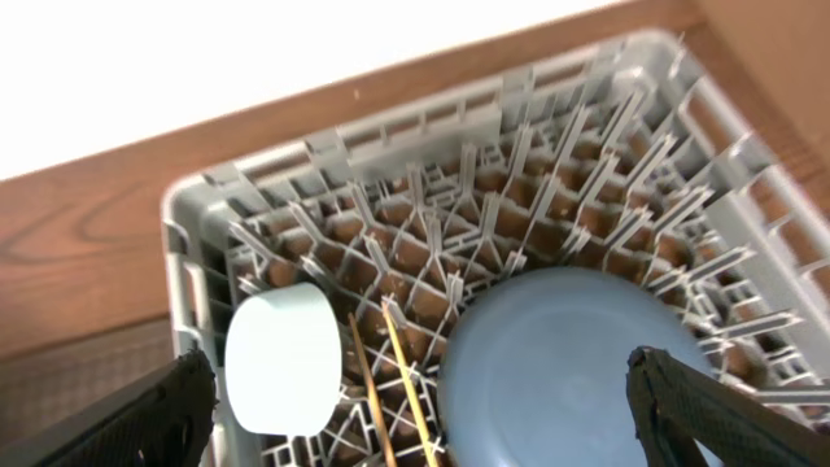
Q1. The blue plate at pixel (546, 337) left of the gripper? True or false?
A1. False

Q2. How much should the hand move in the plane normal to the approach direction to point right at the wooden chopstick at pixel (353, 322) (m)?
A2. It's 0.055 metres to the left and 0.166 metres down in the gripper's frame.

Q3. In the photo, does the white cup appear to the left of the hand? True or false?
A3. True

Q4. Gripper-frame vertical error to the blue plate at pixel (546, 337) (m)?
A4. The up/down offset of the blue plate at pixel (546, 337) from the tool axis, in the gripper frame, is 0.116 metres down.

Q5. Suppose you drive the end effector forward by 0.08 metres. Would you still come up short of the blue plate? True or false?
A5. True

